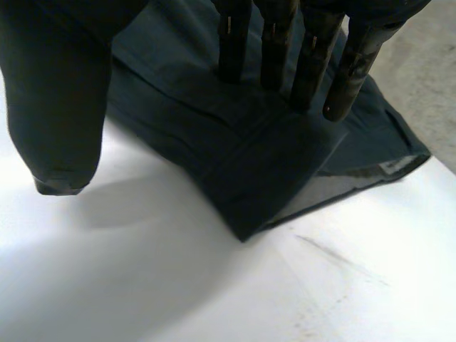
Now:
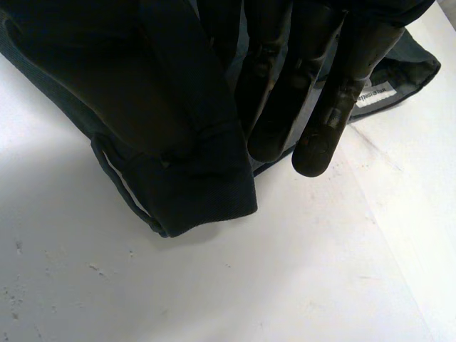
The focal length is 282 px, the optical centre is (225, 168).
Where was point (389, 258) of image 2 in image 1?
out of view
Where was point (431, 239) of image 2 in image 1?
out of view
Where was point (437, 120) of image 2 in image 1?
[399, 197]
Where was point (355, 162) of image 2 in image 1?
[327, 296]
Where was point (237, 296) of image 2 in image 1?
out of view
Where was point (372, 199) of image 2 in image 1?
out of view
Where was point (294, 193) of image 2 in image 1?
out of view
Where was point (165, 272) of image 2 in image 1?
out of view
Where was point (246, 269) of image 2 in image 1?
out of view
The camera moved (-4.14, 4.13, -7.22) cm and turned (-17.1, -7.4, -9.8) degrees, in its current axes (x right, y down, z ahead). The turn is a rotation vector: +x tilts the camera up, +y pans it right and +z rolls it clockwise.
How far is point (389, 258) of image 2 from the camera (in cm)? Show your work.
Match in image 1: out of view, so can't triangulate
Depth by eye ≈ 21.8 cm
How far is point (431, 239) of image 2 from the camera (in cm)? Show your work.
Match in image 1: out of view, so can't triangulate
Depth by eye ≈ 25.4 cm
